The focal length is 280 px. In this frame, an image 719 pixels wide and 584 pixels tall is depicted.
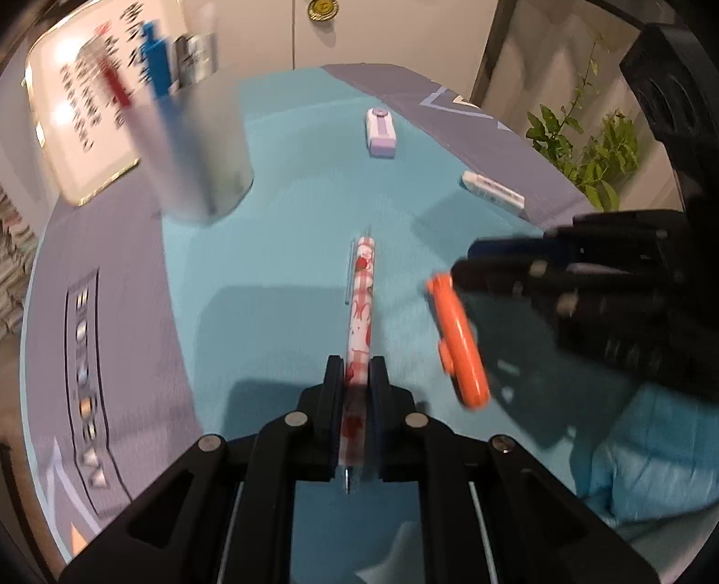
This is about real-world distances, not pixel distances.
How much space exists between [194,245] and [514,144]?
34.5 centimetres

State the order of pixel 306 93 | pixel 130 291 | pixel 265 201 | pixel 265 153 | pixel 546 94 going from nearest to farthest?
pixel 130 291
pixel 265 201
pixel 265 153
pixel 306 93
pixel 546 94

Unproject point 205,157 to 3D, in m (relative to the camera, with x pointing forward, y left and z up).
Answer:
(0.130, 0.088, 0.076)

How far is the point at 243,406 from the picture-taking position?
0.368 feet

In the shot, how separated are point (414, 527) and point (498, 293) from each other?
112 mm

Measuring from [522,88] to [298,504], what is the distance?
98.8 cm

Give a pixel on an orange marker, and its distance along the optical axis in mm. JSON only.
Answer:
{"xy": [459, 337], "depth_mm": 125}

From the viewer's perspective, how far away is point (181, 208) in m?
0.152

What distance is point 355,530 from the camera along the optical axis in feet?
0.287

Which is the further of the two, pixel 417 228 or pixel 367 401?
pixel 417 228

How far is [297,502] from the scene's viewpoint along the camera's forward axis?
0.092 m

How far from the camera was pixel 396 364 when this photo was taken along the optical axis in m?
0.129

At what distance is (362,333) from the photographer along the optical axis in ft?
0.425

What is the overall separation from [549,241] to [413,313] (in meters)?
0.079

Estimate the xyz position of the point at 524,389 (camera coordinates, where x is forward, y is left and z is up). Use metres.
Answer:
(0.125, -0.088, -0.052)

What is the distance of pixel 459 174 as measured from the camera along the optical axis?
0.214 meters

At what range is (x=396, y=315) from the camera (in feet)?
0.468

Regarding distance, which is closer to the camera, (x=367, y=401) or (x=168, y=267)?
(x=367, y=401)
